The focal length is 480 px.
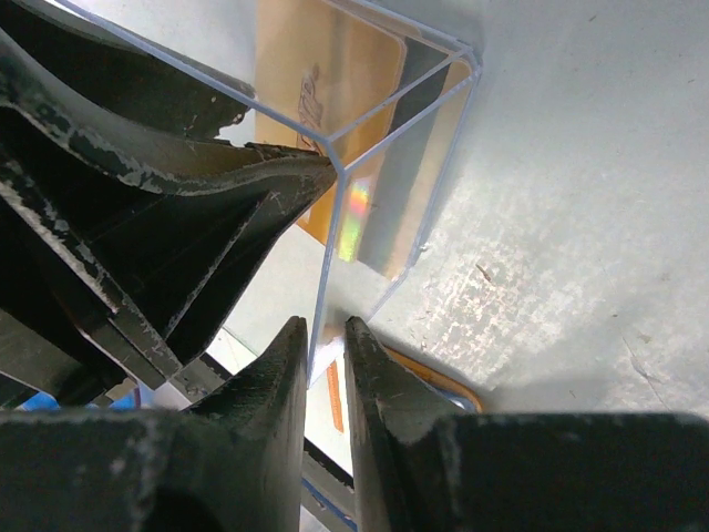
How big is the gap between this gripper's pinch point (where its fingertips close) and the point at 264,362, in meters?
0.049

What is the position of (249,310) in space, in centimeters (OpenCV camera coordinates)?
(-6.5, 2.8, 29.1)

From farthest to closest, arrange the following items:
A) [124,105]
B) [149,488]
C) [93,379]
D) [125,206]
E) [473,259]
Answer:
1. [473,259]
2. [124,105]
3. [93,379]
4. [125,206]
5. [149,488]

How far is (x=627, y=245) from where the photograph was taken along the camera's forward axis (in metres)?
0.128

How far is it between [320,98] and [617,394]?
0.135 metres

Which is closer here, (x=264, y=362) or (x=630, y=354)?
(x=264, y=362)

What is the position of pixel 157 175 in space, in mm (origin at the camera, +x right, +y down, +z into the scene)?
(-32, -15, 75)

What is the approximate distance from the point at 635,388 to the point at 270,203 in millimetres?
126

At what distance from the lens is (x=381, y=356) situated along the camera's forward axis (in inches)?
4.18

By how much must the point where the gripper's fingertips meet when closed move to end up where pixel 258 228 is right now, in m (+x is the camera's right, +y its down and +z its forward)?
(-0.019, -0.028, -0.013)

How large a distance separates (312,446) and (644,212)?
0.301 metres

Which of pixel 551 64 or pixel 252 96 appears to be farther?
pixel 252 96

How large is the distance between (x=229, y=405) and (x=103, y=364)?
54 millimetres

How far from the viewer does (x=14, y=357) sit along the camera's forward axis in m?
0.088

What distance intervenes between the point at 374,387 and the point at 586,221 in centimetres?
8.0

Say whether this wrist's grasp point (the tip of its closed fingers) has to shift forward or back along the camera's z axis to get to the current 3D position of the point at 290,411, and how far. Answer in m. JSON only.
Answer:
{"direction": "back", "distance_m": 0.071}

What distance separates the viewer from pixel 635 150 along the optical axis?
11.4 centimetres

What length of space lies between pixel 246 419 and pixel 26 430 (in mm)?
41

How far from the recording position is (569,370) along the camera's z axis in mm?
165

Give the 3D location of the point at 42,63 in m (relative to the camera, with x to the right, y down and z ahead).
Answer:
(-0.075, -0.048, 0.109)

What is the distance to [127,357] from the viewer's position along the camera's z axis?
101 millimetres

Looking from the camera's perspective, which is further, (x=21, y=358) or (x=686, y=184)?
(x=686, y=184)

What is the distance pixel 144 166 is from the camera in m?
0.072

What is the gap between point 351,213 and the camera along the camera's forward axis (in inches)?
6.98

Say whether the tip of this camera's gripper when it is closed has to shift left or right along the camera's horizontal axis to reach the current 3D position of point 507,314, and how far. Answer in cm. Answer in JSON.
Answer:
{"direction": "right", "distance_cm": 6.2}

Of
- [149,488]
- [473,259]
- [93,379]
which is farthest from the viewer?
[473,259]

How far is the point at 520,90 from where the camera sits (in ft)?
0.399
